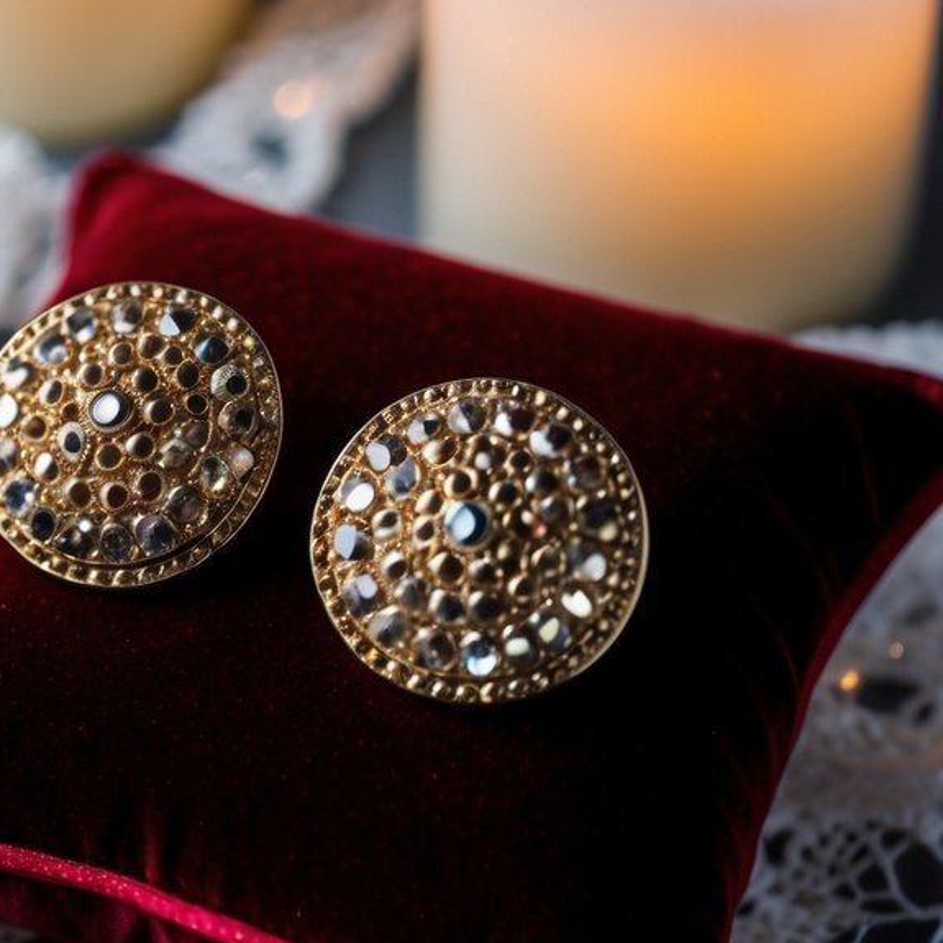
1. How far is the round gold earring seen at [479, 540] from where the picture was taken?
about 0.322 meters
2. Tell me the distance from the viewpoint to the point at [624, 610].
about 0.322 meters
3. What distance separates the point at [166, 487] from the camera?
about 0.330 meters
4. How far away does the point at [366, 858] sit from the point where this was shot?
about 0.318 meters
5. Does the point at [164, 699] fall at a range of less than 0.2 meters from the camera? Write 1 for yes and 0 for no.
0
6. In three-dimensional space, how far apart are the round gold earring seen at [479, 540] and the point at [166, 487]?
about 0.026 meters
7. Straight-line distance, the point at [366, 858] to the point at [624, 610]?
about 0.028 meters
